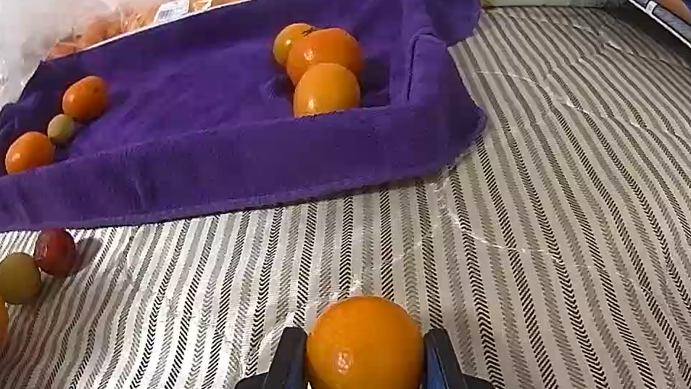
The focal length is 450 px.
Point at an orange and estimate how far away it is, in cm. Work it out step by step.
Location: (365, 350)
Endpoints: (306, 357), (423, 359)
Span in pixels = √((423 − 306)² + (359 − 357)²) = 117 px
Actual span ≈ 2.9 cm
Depth = focal length × actual span / span in pixels = 450 × 2.9 / 117 = 11.2 cm
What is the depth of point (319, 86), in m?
0.200
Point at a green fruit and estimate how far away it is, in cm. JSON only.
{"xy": [15, 279], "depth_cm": 16.9}
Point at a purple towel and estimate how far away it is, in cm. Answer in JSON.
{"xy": [188, 154], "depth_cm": 18.5}
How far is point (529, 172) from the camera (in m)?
0.189
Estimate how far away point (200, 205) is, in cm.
20.0
